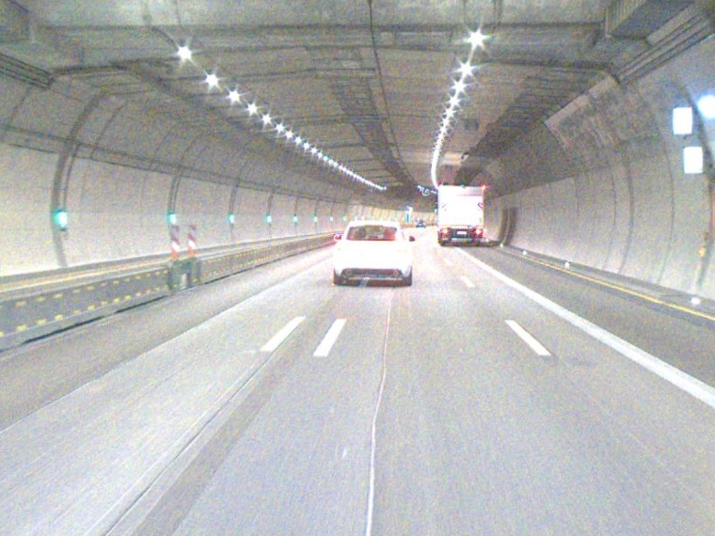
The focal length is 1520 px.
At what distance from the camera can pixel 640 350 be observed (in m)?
18.2

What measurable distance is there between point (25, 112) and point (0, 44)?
552cm

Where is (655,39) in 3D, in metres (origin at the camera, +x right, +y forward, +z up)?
(5.91, 29.76, 4.31)

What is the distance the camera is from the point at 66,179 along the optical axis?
141ft

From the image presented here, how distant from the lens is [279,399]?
43.3 feet

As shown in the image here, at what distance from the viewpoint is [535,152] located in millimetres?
64616

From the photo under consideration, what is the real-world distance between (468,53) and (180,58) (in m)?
6.68

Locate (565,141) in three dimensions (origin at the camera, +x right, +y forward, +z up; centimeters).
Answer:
(730, 5275, 421)

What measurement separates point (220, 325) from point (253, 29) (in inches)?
444

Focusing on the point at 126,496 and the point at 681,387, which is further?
the point at 681,387

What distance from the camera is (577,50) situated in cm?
3502

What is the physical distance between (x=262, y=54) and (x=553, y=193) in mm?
30074

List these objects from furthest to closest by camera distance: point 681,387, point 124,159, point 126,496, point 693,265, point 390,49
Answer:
point 124,159 → point 390,49 → point 693,265 → point 681,387 → point 126,496

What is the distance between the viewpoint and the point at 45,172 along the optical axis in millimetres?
40289

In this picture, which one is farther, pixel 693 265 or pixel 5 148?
pixel 5 148

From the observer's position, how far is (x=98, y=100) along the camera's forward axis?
41879 mm

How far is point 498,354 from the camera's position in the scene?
17473mm

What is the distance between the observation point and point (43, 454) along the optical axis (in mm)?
10134

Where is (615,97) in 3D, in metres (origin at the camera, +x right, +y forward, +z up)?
(6.56, 38.16, 4.14)

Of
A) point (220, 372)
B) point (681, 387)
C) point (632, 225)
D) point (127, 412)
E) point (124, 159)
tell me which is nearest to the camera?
point (127, 412)

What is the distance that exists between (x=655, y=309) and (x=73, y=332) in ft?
36.0

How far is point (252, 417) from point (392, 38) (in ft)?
73.4

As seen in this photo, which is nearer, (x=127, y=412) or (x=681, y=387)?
(x=127, y=412)
